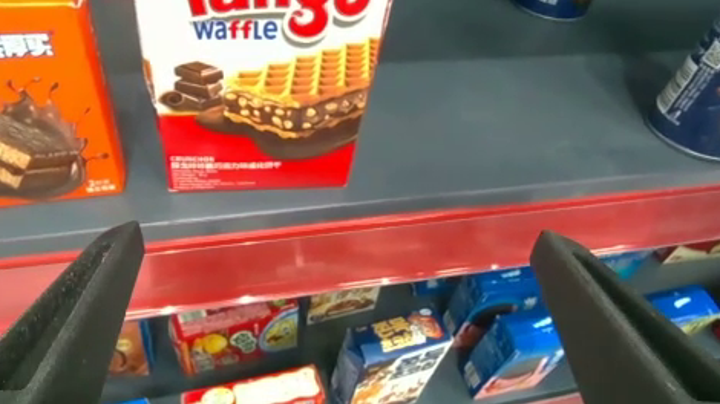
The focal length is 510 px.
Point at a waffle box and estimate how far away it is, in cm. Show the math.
Location: (261, 57)
Endpoints: (152, 91), (368, 91)
Size in the image = 368 − 152 = 216 px
Actual size ≈ 9.3 cm
Depth = focal length × actual size ÷ size in the image = 510 × 9.3 ÷ 216 = 22.0 cm
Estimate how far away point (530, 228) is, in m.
0.292
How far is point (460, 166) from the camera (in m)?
0.296
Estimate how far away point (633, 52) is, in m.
0.409
